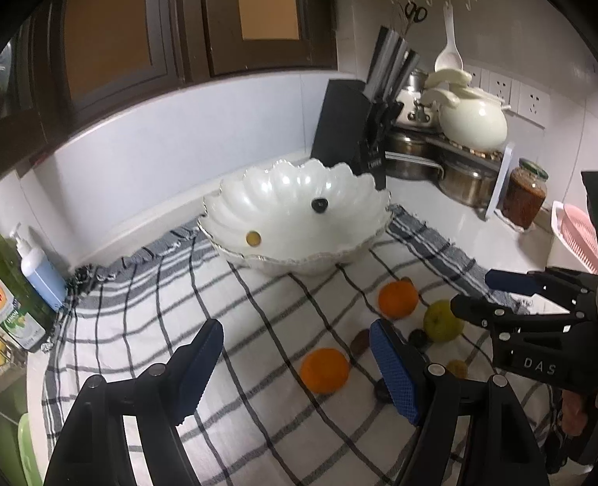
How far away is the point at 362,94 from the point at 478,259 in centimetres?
33.3

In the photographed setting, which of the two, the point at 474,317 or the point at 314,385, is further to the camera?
the point at 314,385

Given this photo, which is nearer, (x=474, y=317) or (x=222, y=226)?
(x=474, y=317)

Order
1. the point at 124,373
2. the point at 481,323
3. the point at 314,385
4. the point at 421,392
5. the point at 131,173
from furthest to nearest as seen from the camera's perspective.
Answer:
the point at 131,173 > the point at 124,373 > the point at 314,385 > the point at 481,323 > the point at 421,392

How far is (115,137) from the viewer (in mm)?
282

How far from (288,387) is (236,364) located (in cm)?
6.1

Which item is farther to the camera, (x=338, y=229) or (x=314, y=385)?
(x=338, y=229)

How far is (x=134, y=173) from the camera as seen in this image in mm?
336

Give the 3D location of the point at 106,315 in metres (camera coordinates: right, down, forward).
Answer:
(-0.299, 0.106, 0.271)

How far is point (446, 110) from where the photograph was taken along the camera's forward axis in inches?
13.94

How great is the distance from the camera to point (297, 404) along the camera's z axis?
18.9cm

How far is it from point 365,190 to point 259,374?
0.320m

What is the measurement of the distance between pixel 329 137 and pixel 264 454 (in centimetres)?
49.9

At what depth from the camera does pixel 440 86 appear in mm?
355

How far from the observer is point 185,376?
66 mm

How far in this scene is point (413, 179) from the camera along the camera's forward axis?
1.729 ft

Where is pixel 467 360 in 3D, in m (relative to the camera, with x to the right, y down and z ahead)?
(0.191, 0.128, 0.197)

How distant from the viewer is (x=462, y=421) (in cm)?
14.6

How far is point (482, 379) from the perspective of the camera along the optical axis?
174 millimetres

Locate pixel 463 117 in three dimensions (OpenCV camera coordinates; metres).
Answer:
(0.306, -0.242, 0.326)

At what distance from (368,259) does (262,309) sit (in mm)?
163

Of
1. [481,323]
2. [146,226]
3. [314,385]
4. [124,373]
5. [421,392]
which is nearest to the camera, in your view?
[421,392]
